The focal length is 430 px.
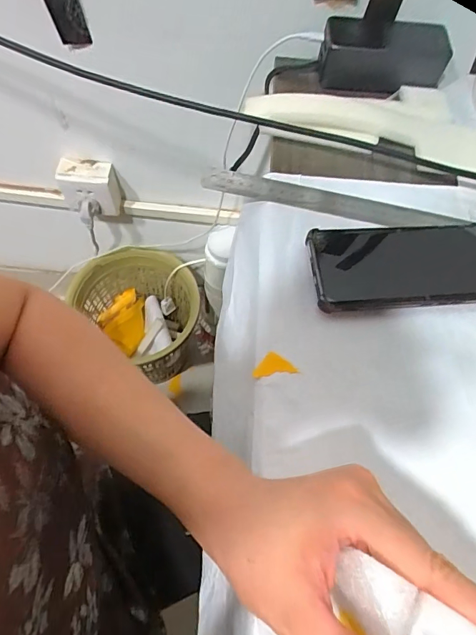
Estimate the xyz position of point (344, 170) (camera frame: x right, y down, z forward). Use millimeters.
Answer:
(107, -147, 434)

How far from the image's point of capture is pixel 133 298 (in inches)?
40.06

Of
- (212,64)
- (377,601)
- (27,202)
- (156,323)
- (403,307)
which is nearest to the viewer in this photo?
(377,601)

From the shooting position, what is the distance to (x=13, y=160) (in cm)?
73.5

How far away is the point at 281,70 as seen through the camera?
1.594 ft

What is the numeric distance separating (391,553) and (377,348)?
19.8 centimetres

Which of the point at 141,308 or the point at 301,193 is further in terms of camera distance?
the point at 141,308

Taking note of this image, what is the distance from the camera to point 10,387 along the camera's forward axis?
0.254m

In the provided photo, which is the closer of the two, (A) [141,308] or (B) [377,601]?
(B) [377,601]

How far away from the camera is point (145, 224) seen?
85.6 cm

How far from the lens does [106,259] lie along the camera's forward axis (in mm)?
909

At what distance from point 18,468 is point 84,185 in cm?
58.2

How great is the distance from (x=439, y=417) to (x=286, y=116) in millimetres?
316

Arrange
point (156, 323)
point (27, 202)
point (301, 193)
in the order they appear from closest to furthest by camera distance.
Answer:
1. point (301, 193)
2. point (27, 202)
3. point (156, 323)

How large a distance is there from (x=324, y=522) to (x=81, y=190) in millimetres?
681

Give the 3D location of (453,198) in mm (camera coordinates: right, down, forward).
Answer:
(212, -117, 428)

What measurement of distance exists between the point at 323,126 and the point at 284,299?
0.617ft

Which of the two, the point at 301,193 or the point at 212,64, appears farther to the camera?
the point at 212,64

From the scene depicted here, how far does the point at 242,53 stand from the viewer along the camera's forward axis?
2.374 ft

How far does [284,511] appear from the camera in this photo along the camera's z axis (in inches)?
8.07

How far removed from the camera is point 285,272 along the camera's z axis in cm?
38.4

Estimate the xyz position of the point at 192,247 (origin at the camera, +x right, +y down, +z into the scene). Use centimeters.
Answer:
(-9.6, -14.7, 91.7)

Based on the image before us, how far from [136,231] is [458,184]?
60.3 cm
